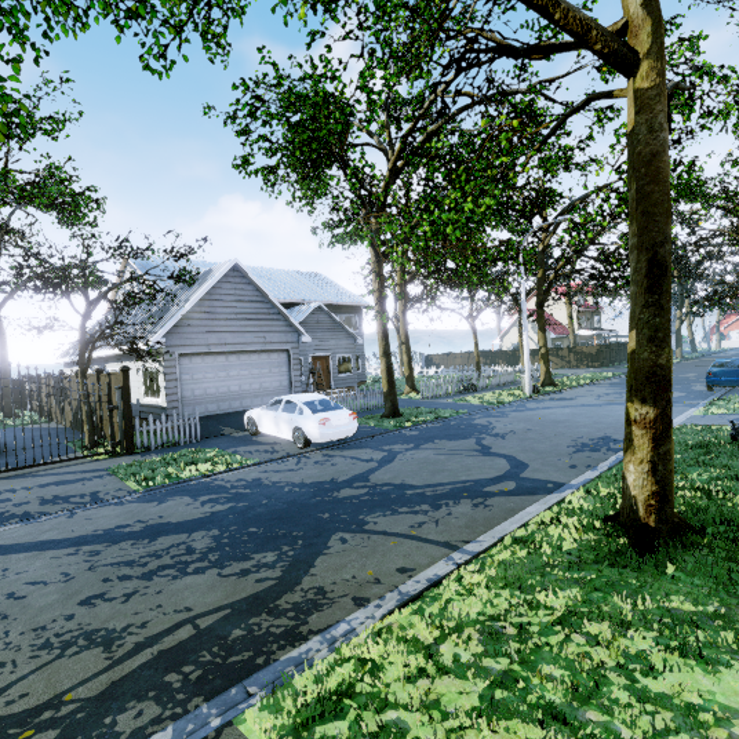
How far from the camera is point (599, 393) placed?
2259cm

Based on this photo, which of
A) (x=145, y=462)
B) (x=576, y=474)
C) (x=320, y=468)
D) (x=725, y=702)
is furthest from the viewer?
(x=145, y=462)

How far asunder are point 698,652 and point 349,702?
282cm

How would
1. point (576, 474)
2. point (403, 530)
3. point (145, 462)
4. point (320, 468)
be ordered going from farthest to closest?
point (145, 462), point (320, 468), point (576, 474), point (403, 530)

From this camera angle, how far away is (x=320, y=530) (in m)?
6.86

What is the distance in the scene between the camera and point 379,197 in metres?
11.4

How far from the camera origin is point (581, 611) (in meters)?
4.30

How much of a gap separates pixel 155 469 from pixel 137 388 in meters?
8.31

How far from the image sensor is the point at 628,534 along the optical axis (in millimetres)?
5898

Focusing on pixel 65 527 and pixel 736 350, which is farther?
pixel 736 350

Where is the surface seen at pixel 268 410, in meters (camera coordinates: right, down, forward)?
(-3.42, 1.35, 14.63)

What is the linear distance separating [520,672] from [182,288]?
1915 centimetres

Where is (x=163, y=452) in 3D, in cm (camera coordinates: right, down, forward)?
(-621, 250, 1302)

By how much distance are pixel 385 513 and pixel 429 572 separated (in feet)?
6.72

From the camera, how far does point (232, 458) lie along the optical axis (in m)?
11.6

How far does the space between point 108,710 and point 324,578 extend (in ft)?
8.04

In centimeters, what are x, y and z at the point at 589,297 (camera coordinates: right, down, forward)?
(2740, -911, 5635)

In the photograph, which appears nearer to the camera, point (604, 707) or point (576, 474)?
point (604, 707)

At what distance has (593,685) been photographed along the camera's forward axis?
11.2 ft

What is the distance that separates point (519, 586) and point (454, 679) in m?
1.60

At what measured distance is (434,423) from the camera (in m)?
16.4

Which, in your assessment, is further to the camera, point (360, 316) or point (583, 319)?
point (583, 319)

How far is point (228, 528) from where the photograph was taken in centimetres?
708
